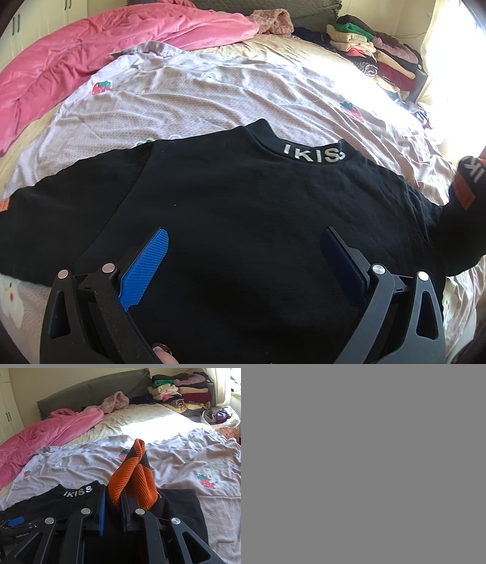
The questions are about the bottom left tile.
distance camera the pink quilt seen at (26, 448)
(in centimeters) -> 65.7 centimeters
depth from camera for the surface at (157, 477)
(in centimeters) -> 30.3 centimeters
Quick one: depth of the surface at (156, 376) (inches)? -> 49.4 inches
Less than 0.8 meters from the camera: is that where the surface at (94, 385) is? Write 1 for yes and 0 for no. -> 0
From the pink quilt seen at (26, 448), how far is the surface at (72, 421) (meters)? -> 0.447 meters
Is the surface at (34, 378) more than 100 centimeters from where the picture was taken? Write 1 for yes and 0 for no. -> 1
